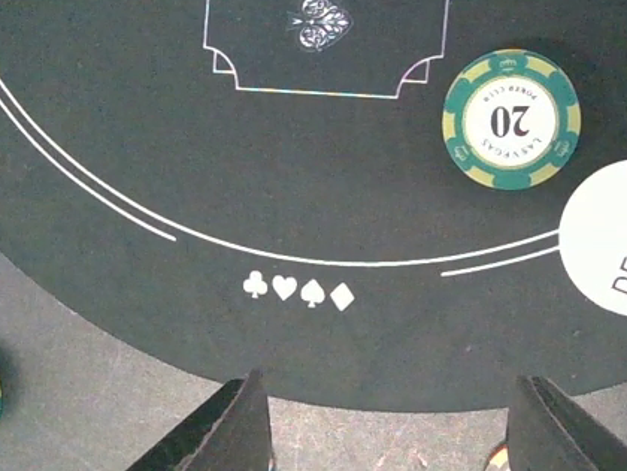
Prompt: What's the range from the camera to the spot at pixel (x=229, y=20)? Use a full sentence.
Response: In this image, the depth of the spot at pixel (x=229, y=20) is roughly 20.8 cm.

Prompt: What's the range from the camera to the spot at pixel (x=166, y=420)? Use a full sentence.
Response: In this image, the depth of the spot at pixel (x=166, y=420) is roughly 23.3 cm.

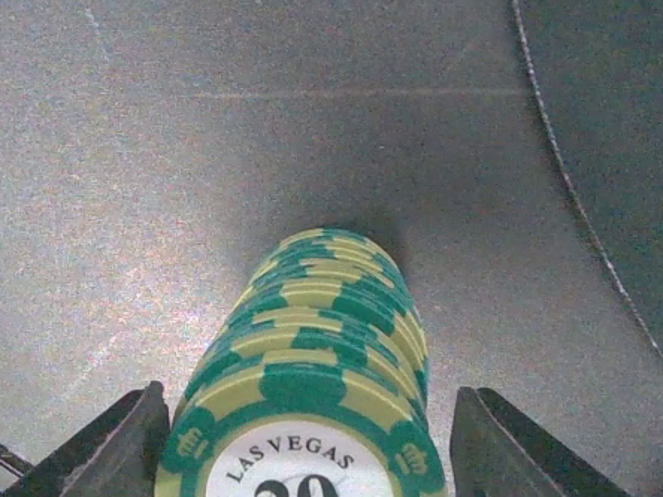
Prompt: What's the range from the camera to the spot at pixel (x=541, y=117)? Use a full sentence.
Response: In this image, the depth of the spot at pixel (x=541, y=117) is roughly 13.5 cm.

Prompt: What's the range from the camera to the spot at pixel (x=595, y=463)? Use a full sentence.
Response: In this image, the depth of the spot at pixel (x=595, y=463) is roughly 15.7 cm.

